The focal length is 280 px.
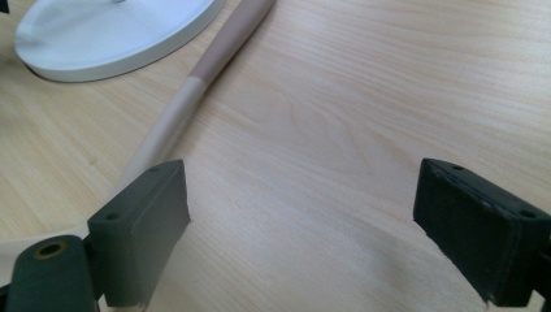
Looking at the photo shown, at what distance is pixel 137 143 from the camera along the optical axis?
0.184 metres

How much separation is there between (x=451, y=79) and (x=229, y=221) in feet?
0.518

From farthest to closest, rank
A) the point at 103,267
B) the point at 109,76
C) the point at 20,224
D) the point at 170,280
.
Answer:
the point at 109,76 > the point at 20,224 > the point at 170,280 > the point at 103,267

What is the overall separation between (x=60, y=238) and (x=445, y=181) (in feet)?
0.325

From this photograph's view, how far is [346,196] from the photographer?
0.471ft

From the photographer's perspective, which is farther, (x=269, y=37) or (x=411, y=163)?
(x=269, y=37)

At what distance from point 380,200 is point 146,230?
110 millimetres

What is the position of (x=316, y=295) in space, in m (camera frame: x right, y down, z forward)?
(0.018, 0.061, 0.122)

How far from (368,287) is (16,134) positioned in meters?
0.258

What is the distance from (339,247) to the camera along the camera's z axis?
5.15 inches

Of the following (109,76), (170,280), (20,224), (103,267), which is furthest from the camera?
(109,76)

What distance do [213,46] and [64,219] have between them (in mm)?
144

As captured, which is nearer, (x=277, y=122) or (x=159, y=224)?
(x=159, y=224)

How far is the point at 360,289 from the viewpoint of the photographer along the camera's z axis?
0.395 feet

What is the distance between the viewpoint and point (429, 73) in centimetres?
17.9

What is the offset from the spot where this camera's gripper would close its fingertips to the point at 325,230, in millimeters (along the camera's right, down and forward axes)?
(15, 30, 23)

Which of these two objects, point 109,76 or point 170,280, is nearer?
point 170,280

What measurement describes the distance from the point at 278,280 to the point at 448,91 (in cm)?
14.6

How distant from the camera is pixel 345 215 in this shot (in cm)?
13.9

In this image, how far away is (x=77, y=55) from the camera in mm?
231

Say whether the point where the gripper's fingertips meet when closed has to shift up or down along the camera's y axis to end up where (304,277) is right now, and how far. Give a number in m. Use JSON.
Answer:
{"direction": "down", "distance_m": 0.048}

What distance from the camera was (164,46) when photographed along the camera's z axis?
0.733 feet

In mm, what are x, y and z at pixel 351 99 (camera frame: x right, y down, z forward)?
(48, -35, 177)

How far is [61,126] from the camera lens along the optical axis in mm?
204

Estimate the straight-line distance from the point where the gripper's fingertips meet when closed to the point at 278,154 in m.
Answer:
0.052

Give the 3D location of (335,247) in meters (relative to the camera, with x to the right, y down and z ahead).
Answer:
(0.028, 0.043, 0.131)

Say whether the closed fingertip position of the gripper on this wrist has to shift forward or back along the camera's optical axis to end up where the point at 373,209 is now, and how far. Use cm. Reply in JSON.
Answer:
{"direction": "forward", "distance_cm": 2.5}
